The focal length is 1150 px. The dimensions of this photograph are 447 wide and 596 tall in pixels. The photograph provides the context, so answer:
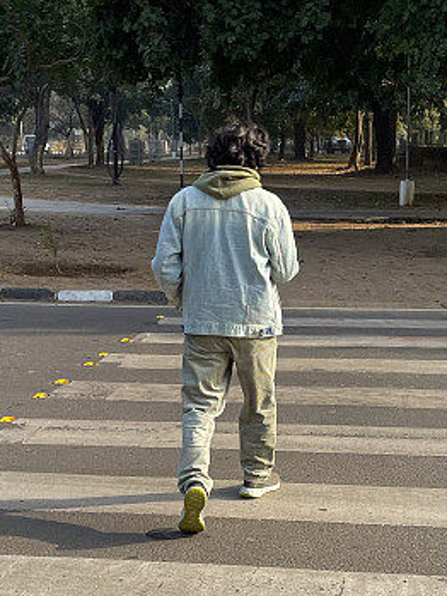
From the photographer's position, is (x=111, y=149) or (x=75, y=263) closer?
(x=75, y=263)

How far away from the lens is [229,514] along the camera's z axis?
18.5 ft

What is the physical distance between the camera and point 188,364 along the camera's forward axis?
5614mm

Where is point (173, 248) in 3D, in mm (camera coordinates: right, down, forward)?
(-238, -231, 5556)

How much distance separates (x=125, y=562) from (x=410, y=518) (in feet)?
4.91

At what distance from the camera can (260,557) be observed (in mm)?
5034

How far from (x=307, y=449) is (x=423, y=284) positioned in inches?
383

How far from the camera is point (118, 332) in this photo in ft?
38.1

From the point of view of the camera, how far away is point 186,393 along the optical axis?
5.57 m

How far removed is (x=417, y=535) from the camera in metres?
5.33

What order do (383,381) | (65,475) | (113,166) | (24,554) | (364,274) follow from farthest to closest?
1. (113,166)
2. (364,274)
3. (383,381)
4. (65,475)
5. (24,554)

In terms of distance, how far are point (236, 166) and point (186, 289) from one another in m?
0.63

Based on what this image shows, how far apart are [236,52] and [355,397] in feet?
40.0

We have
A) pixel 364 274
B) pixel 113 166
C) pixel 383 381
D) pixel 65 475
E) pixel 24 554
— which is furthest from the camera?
pixel 113 166

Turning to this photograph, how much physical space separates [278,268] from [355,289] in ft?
33.9

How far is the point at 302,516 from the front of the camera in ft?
18.4

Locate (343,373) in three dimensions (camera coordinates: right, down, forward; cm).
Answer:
(99, 62, 937)

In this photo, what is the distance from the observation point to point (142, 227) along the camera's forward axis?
25348mm

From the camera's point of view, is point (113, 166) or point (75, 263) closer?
point (75, 263)

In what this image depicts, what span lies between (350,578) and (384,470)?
1740 mm

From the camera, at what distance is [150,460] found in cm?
667

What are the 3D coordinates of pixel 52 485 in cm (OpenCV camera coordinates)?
(-93, 101, 616)

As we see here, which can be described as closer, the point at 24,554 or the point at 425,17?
the point at 24,554
